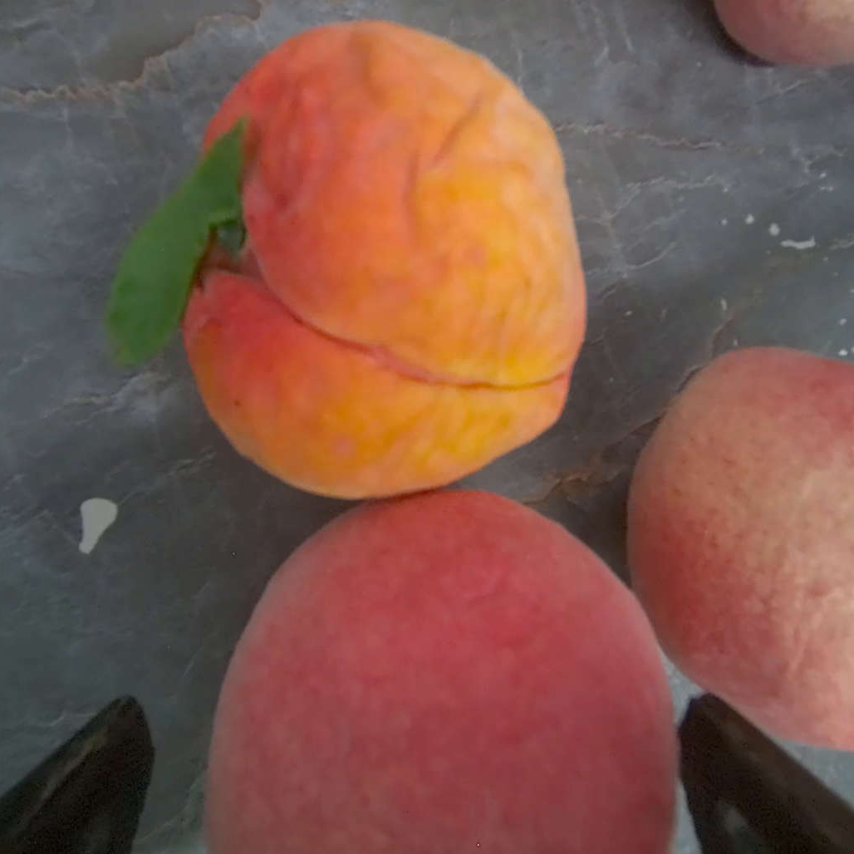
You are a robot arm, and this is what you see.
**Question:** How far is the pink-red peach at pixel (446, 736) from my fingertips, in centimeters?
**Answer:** ~3.6 cm

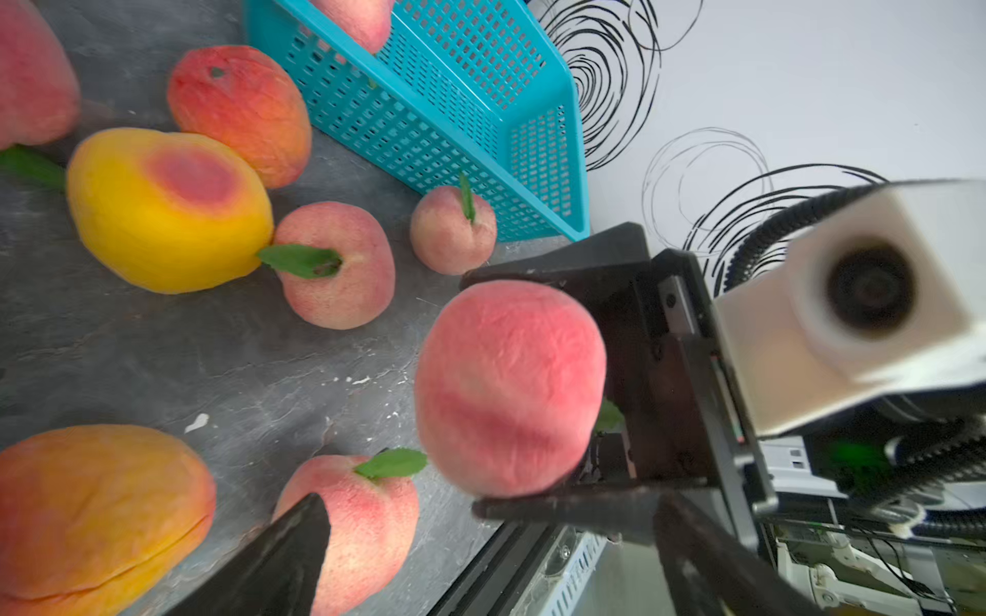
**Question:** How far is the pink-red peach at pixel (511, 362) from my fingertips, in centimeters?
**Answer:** ~3.8 cm

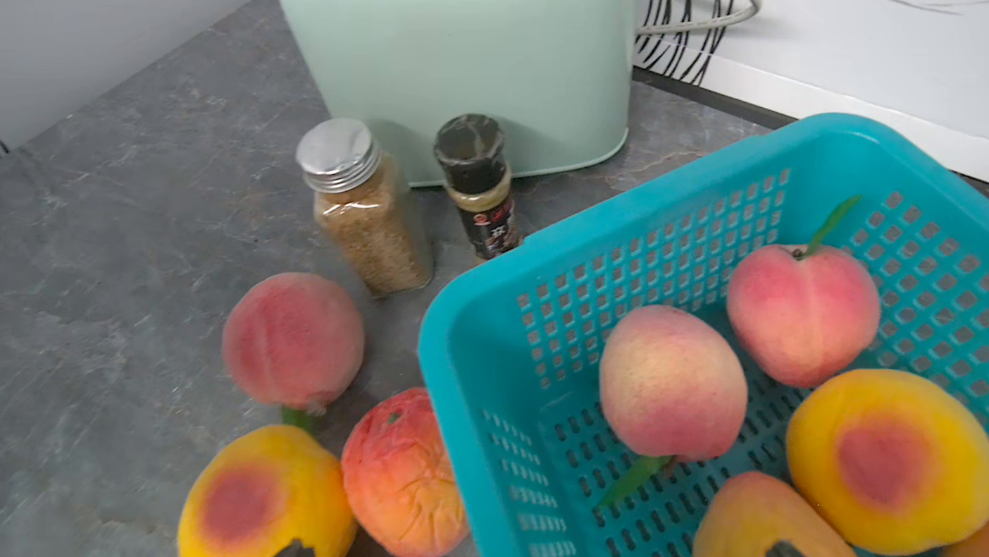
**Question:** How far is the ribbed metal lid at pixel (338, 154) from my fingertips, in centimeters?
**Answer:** ~21.8 cm

